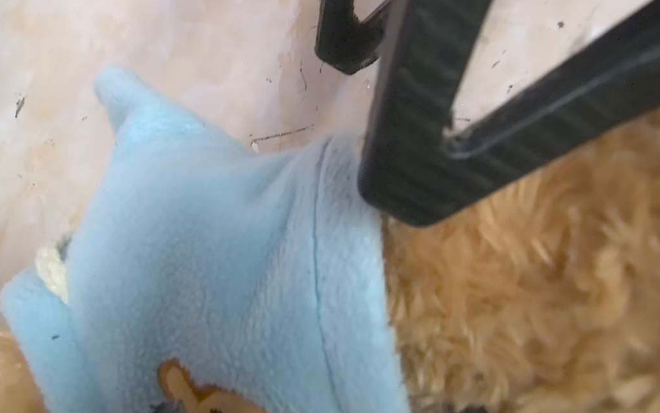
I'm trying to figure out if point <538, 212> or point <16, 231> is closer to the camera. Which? Point <538, 212>.
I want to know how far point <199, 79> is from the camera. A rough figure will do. 24 cm.
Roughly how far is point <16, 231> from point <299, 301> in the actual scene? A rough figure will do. 25 cm.
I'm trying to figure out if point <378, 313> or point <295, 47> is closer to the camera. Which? Point <378, 313>.
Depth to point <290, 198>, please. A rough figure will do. 9 cm.
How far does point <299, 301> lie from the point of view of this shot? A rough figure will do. 8 cm.
